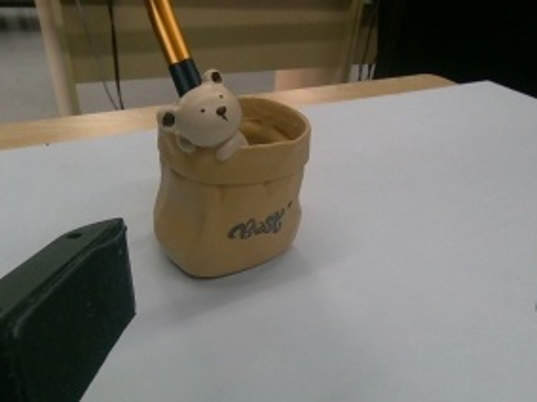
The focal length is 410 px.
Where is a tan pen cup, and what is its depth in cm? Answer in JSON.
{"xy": [228, 194], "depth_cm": 19.4}
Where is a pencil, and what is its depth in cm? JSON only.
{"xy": [169, 38], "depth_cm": 21.5}
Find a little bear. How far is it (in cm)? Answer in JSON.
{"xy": [203, 116], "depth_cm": 16.6}
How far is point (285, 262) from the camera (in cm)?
24.3
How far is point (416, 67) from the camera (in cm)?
141.8
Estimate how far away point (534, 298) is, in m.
0.242
